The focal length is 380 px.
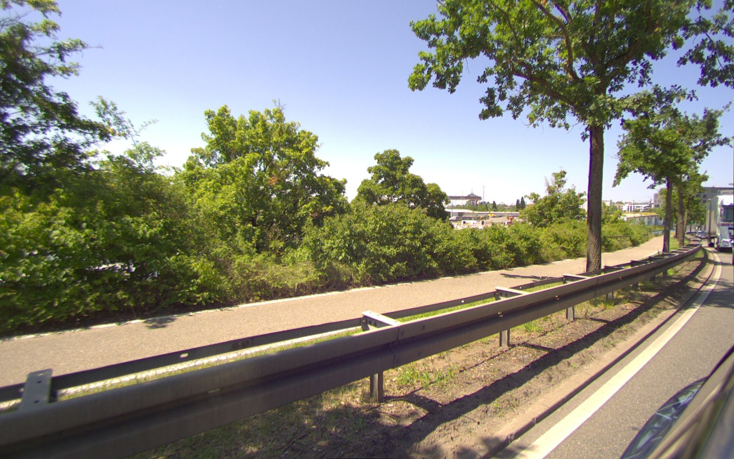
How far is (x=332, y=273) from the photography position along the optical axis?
23.9 feet

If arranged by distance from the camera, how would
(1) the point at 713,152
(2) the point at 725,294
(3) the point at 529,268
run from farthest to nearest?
(1) the point at 713,152
(3) the point at 529,268
(2) the point at 725,294

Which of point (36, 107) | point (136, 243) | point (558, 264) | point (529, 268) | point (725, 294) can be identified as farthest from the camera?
point (558, 264)

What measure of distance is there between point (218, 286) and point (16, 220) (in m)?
2.50

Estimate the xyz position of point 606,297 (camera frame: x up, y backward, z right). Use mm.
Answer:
(-1289, -7029, 4525)

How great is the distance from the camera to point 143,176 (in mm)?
6194

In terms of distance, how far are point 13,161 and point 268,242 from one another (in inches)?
184

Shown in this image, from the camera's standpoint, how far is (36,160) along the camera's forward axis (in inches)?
263

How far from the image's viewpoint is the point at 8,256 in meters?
4.51

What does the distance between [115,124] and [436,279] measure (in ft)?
22.4

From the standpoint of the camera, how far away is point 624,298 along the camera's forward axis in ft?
23.0

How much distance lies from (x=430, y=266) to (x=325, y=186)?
3.39 metres

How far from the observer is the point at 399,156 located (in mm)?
18593

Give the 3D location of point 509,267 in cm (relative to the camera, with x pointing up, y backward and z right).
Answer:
(-121, -1129, 438)

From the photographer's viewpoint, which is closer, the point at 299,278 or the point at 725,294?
the point at 299,278

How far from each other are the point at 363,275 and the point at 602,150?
5.56 meters

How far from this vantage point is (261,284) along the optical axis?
6.47 meters

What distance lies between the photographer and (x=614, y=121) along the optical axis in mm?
8172

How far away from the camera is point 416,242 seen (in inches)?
349

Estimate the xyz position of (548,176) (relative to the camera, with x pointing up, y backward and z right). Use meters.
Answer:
(3.23, -26.16, 12.86)

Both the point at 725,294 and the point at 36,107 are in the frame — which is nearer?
the point at 36,107

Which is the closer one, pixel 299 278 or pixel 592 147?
pixel 299 278

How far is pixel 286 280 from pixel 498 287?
4445mm
